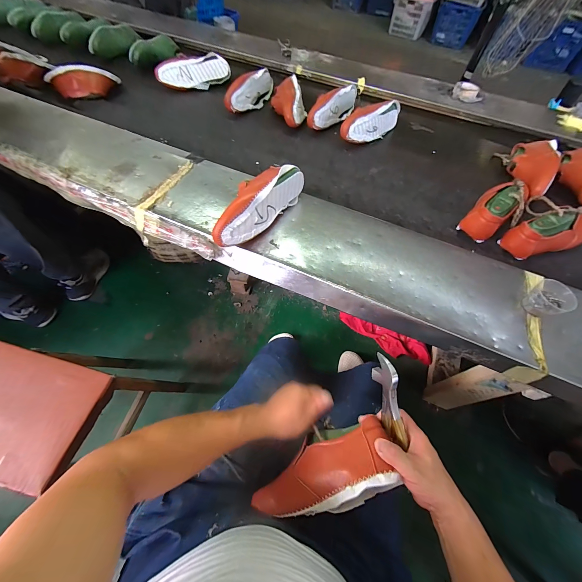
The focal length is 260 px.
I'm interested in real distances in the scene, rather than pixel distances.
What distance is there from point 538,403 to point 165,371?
1.467m

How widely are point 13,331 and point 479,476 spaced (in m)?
1.972

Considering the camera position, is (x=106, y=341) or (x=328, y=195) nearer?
(x=328, y=195)

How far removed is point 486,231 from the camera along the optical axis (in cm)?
62.0

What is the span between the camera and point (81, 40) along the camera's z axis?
1.169m

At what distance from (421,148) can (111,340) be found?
1.395m

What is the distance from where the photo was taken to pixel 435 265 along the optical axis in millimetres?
544

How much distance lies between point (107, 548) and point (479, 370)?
0.876 metres

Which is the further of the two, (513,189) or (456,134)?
(456,134)

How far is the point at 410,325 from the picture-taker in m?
0.494

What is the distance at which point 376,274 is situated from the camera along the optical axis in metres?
0.536

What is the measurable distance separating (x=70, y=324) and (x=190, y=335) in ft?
1.771

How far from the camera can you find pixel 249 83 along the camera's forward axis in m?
0.882

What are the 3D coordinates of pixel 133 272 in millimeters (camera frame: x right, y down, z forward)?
(-783, -91, 1306)

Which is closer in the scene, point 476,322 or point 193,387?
point 476,322

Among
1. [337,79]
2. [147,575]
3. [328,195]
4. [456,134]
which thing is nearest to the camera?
[147,575]

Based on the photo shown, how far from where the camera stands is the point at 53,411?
0.533m

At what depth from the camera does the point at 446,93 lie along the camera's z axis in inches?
39.57

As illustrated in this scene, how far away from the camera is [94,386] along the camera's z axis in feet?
1.820

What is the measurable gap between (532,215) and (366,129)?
0.506 metres

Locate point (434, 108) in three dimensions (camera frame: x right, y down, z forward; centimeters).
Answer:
(52.9, -67.4, 96.7)

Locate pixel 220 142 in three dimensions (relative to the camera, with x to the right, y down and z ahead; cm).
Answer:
(-21.7, -45.9, 80.8)

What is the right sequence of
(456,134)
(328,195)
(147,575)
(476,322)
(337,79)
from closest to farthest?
(147,575) < (476,322) < (328,195) < (456,134) < (337,79)
